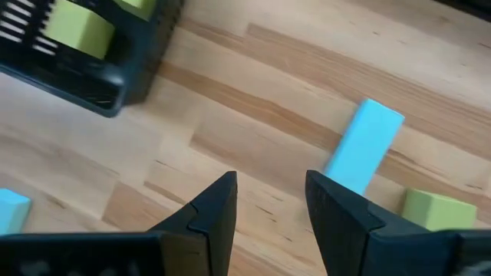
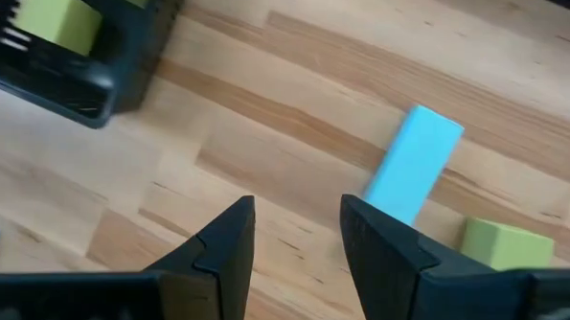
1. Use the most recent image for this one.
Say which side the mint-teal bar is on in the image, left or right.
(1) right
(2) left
1
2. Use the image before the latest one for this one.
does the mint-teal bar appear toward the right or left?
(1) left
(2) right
2
